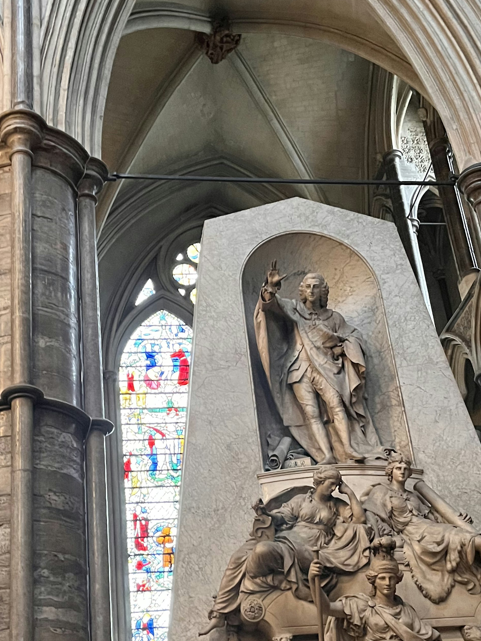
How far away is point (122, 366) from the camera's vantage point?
1484 centimetres

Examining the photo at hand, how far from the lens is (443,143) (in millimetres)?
13526

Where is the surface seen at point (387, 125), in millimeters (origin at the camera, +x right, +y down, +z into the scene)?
(1883, -2475, 14551)

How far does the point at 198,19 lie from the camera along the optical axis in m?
13.1

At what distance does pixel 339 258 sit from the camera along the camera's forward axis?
9.02 metres

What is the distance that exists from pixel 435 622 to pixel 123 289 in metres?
9.37

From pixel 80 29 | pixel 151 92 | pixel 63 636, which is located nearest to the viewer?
pixel 63 636

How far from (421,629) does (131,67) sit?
9438mm

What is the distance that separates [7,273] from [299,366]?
2.32 metres

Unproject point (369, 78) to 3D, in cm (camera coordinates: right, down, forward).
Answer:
(167, -311, 1483)

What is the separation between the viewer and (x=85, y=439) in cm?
824

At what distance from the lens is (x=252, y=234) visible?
28.8 feet

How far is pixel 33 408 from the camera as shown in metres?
7.82

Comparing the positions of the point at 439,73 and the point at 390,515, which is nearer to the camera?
the point at 390,515

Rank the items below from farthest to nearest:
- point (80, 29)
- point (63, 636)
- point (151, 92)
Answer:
point (151, 92) > point (80, 29) > point (63, 636)

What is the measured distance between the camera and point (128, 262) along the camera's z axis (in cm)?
1554

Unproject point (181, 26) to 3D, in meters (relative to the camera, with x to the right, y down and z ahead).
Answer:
(-0.66, -3.29, 12.97)

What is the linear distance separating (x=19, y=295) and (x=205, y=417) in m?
1.74

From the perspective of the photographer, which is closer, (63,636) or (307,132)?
(63,636)

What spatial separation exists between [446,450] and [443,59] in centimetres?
442

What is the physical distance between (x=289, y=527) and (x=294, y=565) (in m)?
0.36

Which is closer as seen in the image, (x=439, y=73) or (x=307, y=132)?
(x=439, y=73)

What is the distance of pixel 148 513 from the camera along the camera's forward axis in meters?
13.5
